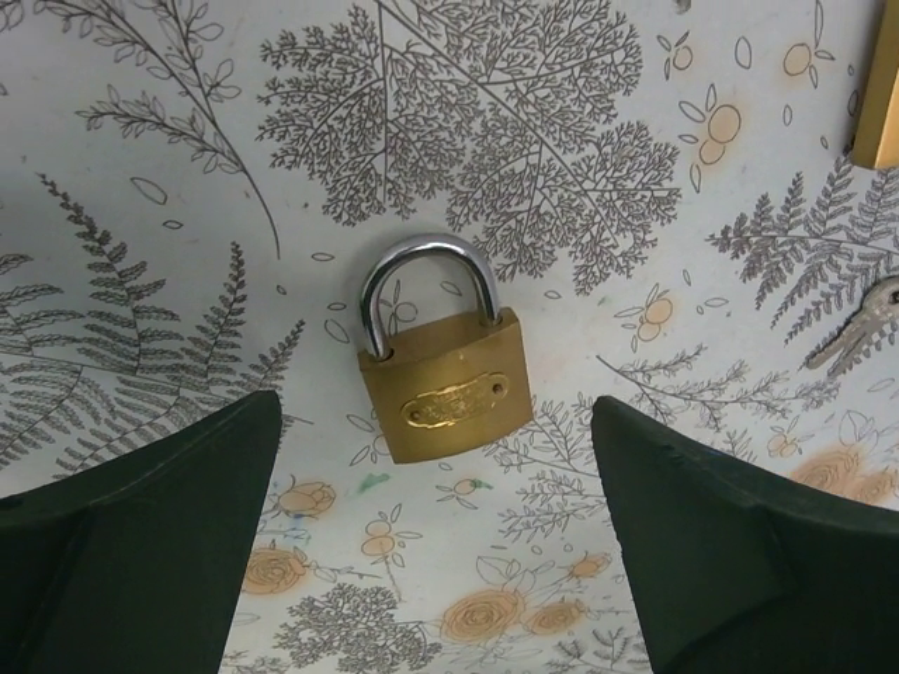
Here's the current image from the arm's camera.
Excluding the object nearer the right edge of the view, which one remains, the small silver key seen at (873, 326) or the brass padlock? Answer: The brass padlock.
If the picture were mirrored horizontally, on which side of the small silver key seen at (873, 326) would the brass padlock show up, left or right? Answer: Right.
